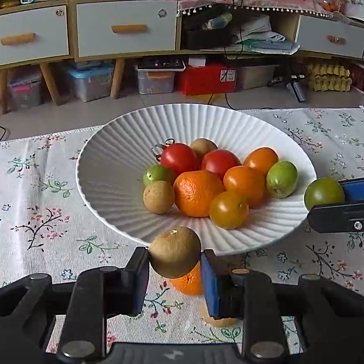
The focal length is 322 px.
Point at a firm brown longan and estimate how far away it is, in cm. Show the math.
Pixel: (175, 252)
Endpoints: (170, 228), (182, 277)
Size in pixels = sqrt((182 - 170)^2 + (277 - 228)^2) = 50 px
Actual size ≈ 2.4 cm
Depth = focal length * actual size / size in pixels = 322 * 2.4 / 50 = 15.5 cm
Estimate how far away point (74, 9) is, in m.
0.925
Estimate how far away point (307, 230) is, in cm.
27.1
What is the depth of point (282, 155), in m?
0.304
